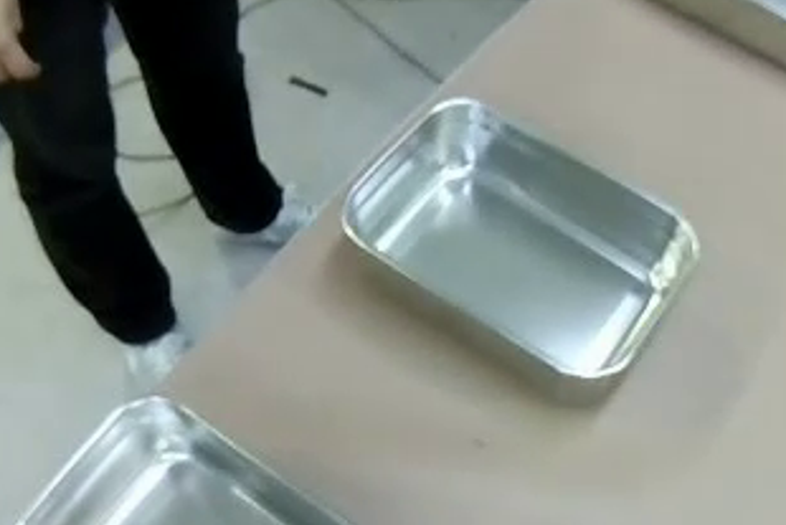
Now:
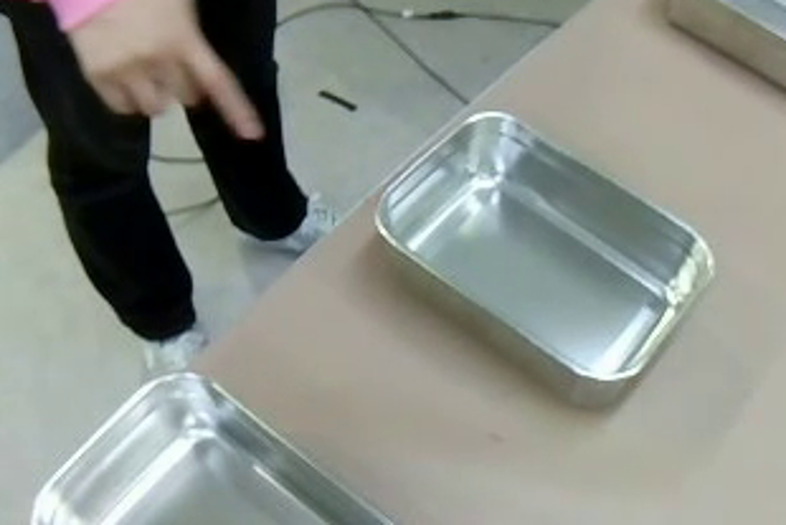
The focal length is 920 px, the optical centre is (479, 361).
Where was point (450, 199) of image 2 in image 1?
[419, 192]
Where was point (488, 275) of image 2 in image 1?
[463, 270]
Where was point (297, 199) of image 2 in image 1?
[272, 190]
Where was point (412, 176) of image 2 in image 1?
[378, 172]
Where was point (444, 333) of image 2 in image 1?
[421, 334]
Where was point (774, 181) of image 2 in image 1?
[756, 152]
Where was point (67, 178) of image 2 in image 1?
[34, 188]
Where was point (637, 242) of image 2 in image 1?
[617, 226]
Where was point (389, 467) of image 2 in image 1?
[371, 480]
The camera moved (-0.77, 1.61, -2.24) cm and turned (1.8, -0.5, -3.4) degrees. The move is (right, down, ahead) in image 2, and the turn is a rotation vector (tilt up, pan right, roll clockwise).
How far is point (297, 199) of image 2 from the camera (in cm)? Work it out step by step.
In image 1: (272, 190)
Lens distortion: small
Corrected for the turn = (272, 190) rotated by (-1.8, 0.5, 3.4) degrees = (291, 208)
Disparity in y = 208 - 199 = 9 px, too small to triangulate
Depth ≈ 154.5 cm
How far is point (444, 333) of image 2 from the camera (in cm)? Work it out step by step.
In image 1: (421, 334)
Lens distortion: small
Corrected for the turn = (421, 334) rotated by (-1.8, 0.5, 3.4) degrees = (430, 360)
Disparity in y = 360 - 333 = 27 px
Pixels from centre = 360 - 361 = -1 px
Depth = (focal length * move down - pixels from centre * move ahead) / disparity = (920 * 1.61 - (-1) * (-2.24)) / 27 = (1481.2 - 2.24) / 27 = 1478.96 / 27 = 54.8 cm
